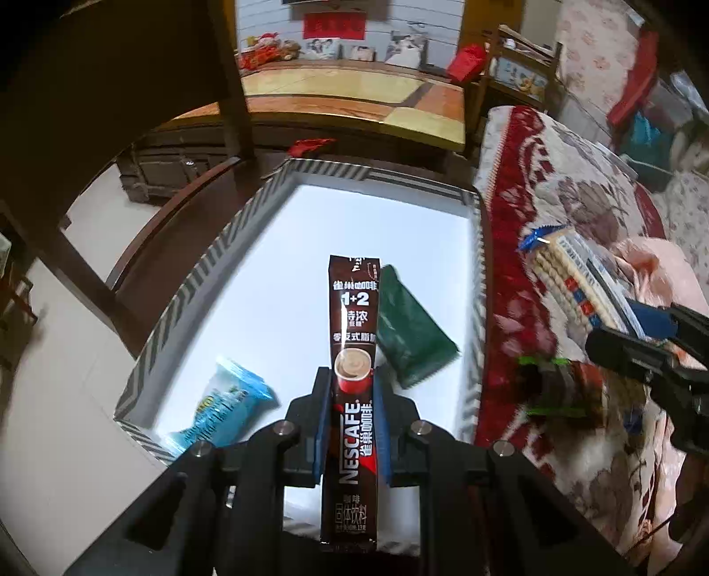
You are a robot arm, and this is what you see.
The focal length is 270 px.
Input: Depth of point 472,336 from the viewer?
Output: Close to 18.5 centimetres.
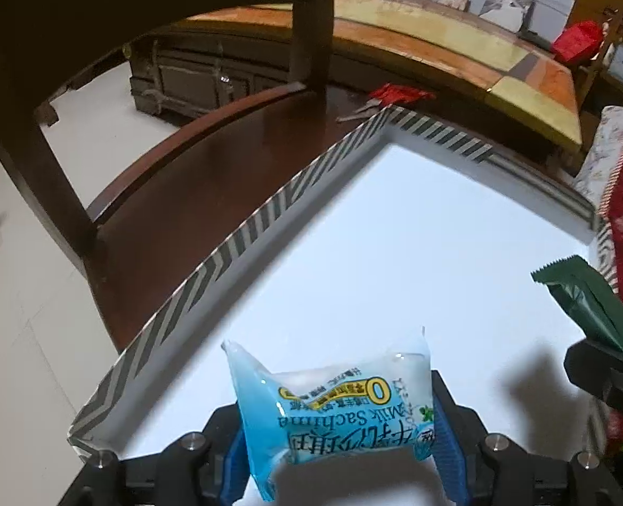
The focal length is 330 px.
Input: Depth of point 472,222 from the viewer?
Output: Close to 22.7 centimetres.
